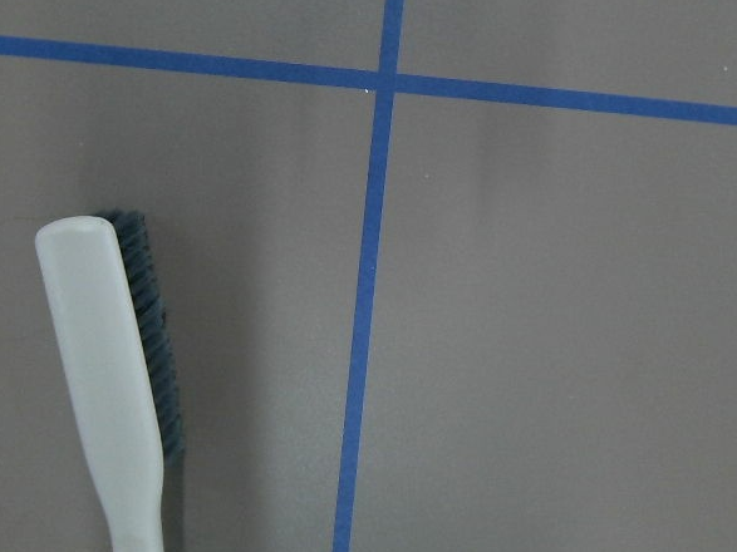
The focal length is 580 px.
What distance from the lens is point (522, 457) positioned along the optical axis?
34.7cm

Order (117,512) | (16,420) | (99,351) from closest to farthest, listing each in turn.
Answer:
(99,351)
(117,512)
(16,420)

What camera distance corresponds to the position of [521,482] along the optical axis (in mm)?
349

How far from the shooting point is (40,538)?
34.3 cm

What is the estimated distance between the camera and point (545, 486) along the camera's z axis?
13.77 inches

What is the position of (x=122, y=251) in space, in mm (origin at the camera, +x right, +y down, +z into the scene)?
(-130, -13, 305)

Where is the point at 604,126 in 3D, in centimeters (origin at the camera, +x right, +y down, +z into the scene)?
(13.1, -8.3, 32.2)

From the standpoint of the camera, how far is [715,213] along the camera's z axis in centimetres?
33.1

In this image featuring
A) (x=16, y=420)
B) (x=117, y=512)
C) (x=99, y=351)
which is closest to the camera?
(x=99, y=351)

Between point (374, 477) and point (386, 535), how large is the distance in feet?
0.122

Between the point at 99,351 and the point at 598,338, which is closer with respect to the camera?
the point at 99,351

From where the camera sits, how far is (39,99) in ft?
1.015

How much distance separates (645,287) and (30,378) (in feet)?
1.168

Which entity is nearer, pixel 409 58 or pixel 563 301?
pixel 409 58

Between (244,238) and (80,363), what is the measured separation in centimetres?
10.4

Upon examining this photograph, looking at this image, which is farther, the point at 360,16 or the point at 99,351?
the point at 360,16

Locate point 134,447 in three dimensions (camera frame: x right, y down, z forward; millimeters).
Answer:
(-118, 86, 292)

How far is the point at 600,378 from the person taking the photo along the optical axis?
0.342 m

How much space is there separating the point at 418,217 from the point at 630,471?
198 millimetres

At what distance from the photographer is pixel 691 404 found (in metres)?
0.346

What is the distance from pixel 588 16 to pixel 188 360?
0.292 m

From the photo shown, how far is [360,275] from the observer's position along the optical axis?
329 millimetres

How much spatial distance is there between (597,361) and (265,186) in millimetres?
215
